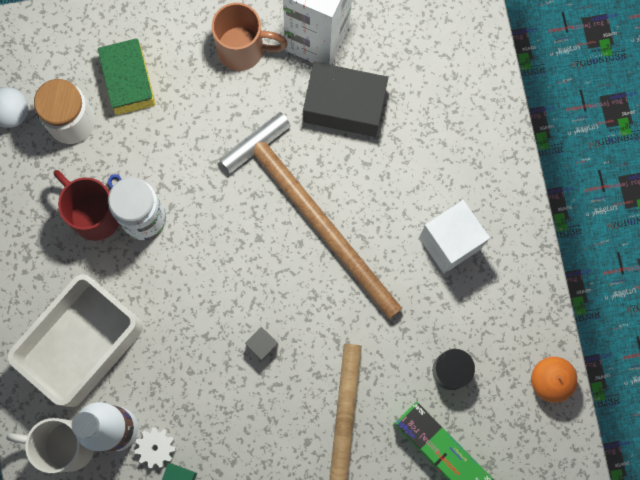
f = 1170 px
Q1. What's the depth to the spot at (473, 253)?
A1. 5.3ft

Q2. Which is farther out, the spot at (74, 210) or the bottle near (105, 427)?
A2. the spot at (74, 210)

Q3. Please determine how far apart the bottle near (105, 427) and the mug near (53, 446) are.
A3. 0.7ft

Q4. If you stretched a string from the jar near (137, 208) straight to the spot at (74, 210), how long would it be?
A4. 0.6ft

Q5. Give me the depth of the jar near (137, 208).
A5. 5.0ft

